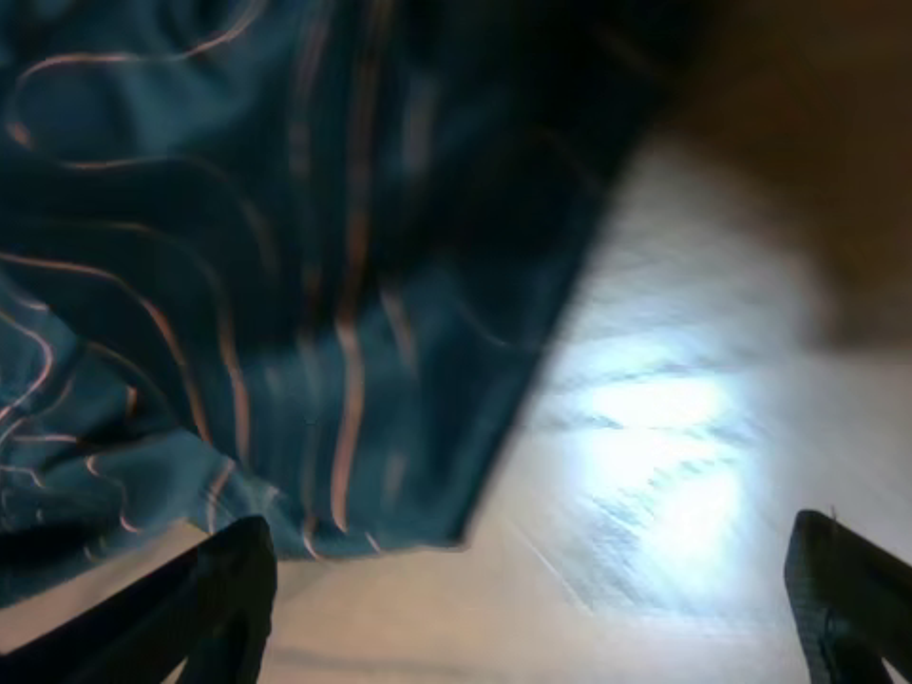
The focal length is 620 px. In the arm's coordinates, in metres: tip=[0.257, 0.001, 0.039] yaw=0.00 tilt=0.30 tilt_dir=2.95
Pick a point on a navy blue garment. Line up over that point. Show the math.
Navy blue garment: at (263, 190)
Going straight down, the gripper lands at: (593, 412)
Error right in the picture ≈ -0.081 m
Error up in the picture ≈ 0.047 m
Picture right, in the arm's axes = (cos(yaw), sin(yaw)) = (cos(0.00), sin(0.00)) = (1.000, 0.000)
Picture up, in the arm's axes = (-sin(yaw), cos(yaw)) = (0.000, 1.000)
Move = error right × picture right + error up × picture up = -0.081 × (1.000, 0.000) + 0.047 × (0.000, 1.000) = (-0.081, 0.047) m
Goal = tip + move = (0.257, 0.001) + (-0.081, 0.047) = (0.176, 0.048) m
Distance to move = √((-0.081)² + 0.047²) = 0.094 m
Lined up before moving (within 0.02 m)? 0.094 ≥ 0.02, so no
